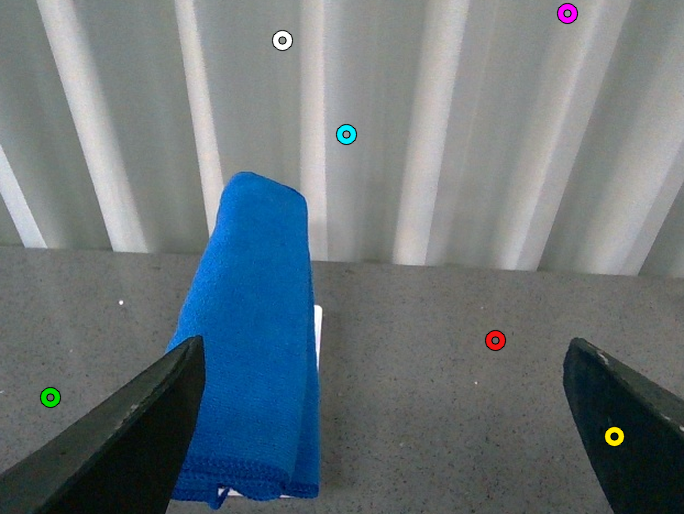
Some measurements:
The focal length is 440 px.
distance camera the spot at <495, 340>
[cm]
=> 52.8 centimeters
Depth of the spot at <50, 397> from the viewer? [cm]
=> 42.6 centimeters
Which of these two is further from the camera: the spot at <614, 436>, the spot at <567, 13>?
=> the spot at <567, 13>
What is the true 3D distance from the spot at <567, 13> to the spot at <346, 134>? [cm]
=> 28.6 centimeters
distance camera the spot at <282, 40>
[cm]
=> 53.9 centimeters
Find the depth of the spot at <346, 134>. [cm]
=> 57.9 centimeters
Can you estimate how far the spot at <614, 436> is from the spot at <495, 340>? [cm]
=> 46.8 centimeters
